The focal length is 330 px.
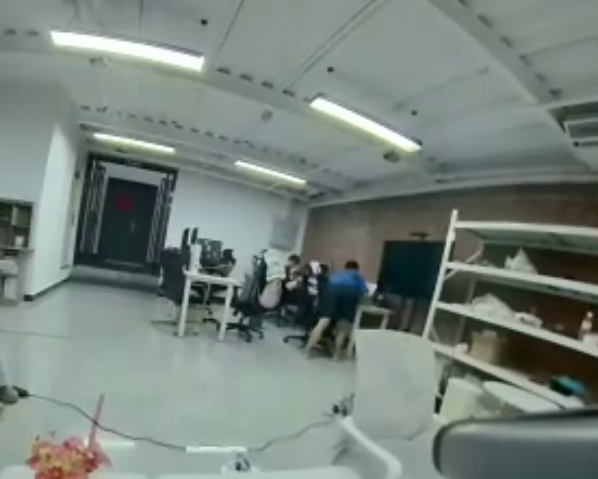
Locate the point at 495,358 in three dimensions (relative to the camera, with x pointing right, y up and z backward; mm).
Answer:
(1767, -952, -2593)

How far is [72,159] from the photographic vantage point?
15.102ft

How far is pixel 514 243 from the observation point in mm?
3269

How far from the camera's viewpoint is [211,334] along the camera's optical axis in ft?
12.250

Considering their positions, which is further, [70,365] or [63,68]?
[63,68]

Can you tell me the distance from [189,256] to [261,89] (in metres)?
1.979

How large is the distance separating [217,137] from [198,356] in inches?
146.01

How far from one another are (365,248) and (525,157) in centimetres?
274.7

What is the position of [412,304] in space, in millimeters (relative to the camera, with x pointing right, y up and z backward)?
(1479, -789, -4128)

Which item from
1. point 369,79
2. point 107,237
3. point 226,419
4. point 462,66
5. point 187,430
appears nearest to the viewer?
point 187,430

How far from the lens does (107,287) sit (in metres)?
5.027

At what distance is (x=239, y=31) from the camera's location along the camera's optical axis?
8.725 ft

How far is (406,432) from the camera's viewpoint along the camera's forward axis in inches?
44.54

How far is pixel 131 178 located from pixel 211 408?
4.692 m

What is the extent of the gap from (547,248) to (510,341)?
3.257 ft

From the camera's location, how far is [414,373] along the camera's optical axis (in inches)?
48.05

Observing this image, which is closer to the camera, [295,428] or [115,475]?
[115,475]

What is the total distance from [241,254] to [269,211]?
932 mm

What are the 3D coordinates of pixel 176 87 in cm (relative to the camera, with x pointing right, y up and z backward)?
(-139.2, 188.3, -377.5)

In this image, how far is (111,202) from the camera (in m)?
5.163

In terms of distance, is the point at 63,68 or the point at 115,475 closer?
the point at 115,475

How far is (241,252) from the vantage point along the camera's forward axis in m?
5.664

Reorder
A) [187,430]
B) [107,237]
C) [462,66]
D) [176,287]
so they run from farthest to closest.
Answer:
1. [107,237]
2. [176,287]
3. [462,66]
4. [187,430]
